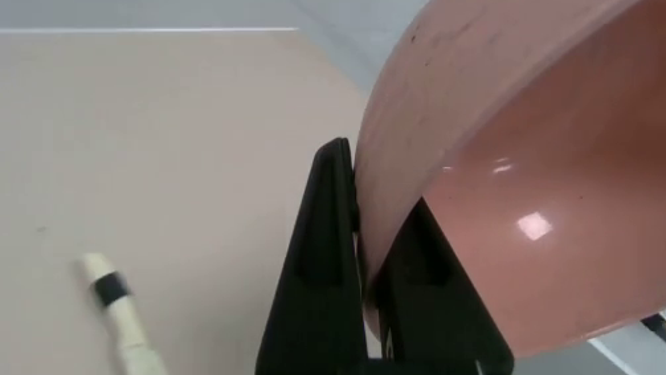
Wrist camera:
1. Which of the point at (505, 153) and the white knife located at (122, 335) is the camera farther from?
The white knife located at (122, 335).
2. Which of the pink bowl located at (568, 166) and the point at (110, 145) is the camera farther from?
The point at (110, 145).
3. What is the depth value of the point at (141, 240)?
39.3 centimeters.
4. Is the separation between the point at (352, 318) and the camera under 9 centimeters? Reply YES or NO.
YES.
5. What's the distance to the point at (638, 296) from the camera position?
14.5 centimeters.
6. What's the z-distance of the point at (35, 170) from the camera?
39.1 centimeters.
